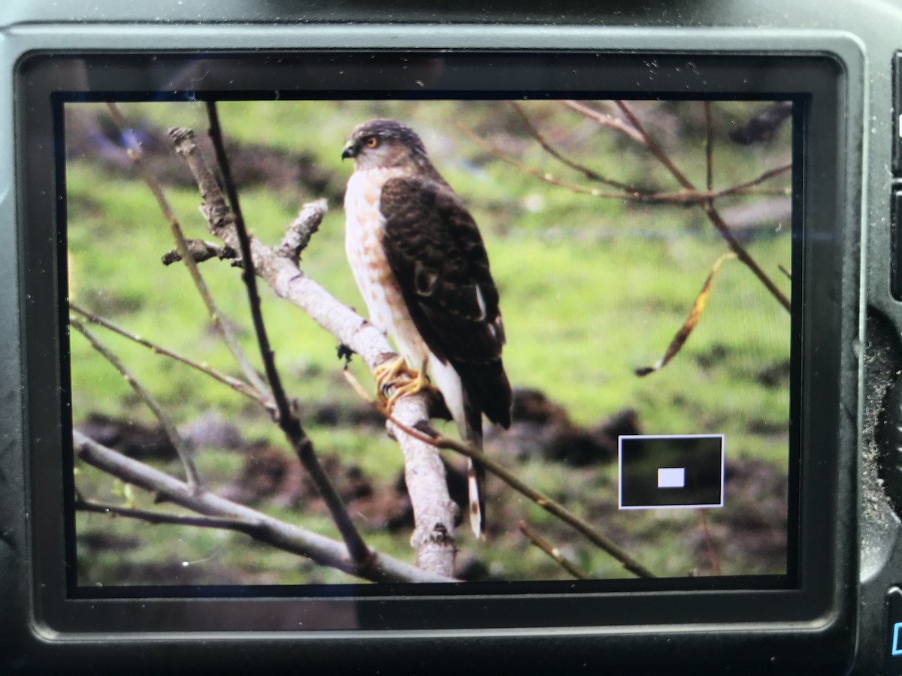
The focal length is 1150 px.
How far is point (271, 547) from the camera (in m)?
0.101
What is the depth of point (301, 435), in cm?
10.0
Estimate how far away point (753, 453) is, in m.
0.102
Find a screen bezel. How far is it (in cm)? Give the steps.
Pixel: (464, 612)
Endpoints: (28, 404), (849, 334)
Span in the image = sqrt((849 - 28)^2 + (404 - 334)^2) = 824 px
Physical span: about 7.2 cm
Distance = focal length * physical span / span in the image = 1150 * 7.2 / 824 = 10.0 cm
